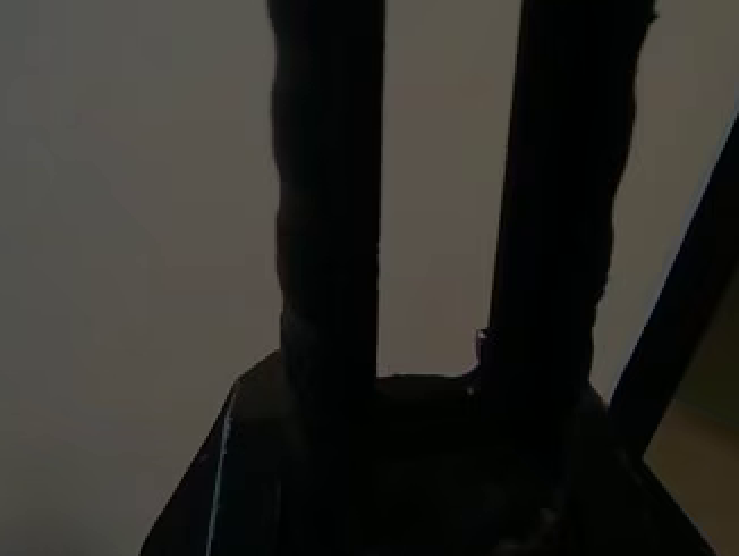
The distance between the lens and point (7,380) is 15.9 inches.
Judging by eye, point (37,396) is 16.2 inches from the camera.
Along the camera's viewing axis, point (236,434) is 3.0 inches out.
Along the camera's viewing axis, point (549,507) is 2.8 inches out.
Compared with point (311,459), point (100,119) is farther from the lens by 10.2 inches.
The distance separating point (549,507) and point (37,396) is roughly 14.9 inches.
Judging by eye, point (250,516) is 2.8 inches from the camera.
